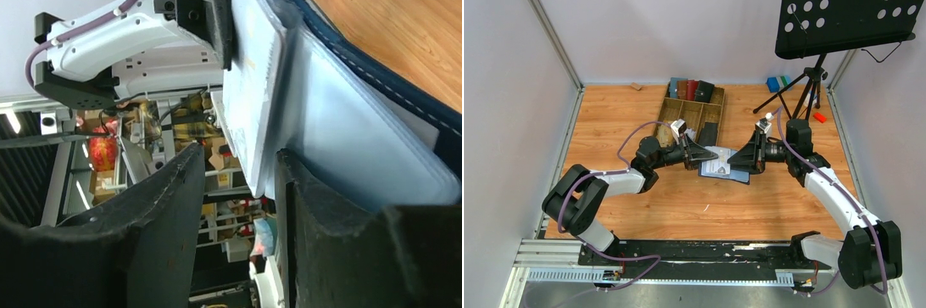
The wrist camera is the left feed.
the pale printed card at (251,75) sideways distance from gripper (cm):
right: 0.5
the pale printed card at (251,75) offset from the fingertips along pointing direction (cm):
2.7
